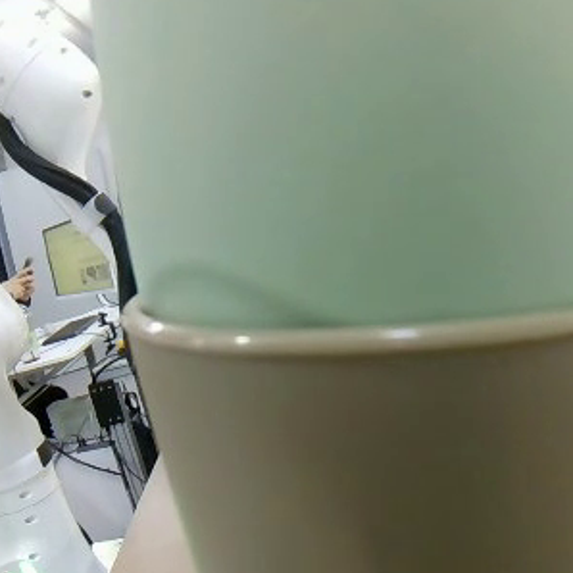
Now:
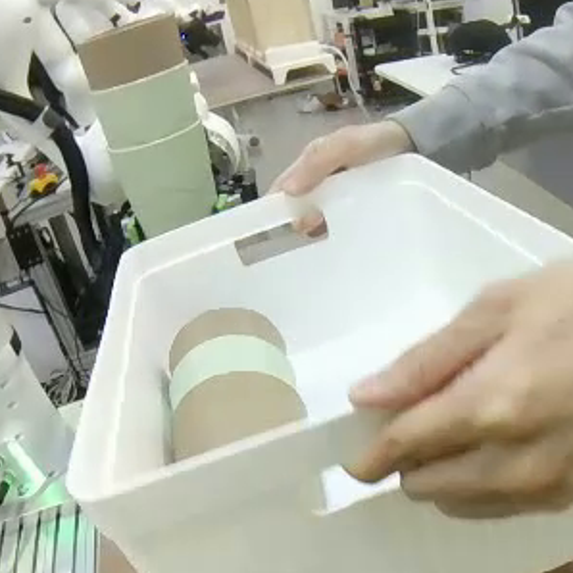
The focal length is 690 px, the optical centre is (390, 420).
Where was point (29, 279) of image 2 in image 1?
[110, 439]
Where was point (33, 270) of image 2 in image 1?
[114, 429]
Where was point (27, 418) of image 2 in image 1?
[46, 538]
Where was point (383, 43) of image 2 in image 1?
hidden
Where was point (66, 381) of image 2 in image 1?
hidden
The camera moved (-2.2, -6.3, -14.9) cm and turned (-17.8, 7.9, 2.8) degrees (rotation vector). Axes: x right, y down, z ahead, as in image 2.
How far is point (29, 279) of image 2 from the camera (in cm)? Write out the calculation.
In image 1: (110, 439)
Lens distortion: too large to triangulate
Estimated depth: about 232.5 cm
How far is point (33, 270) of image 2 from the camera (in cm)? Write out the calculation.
In image 1: (114, 429)
Lens distortion: too large to triangulate
Estimated depth: about 232.7 cm
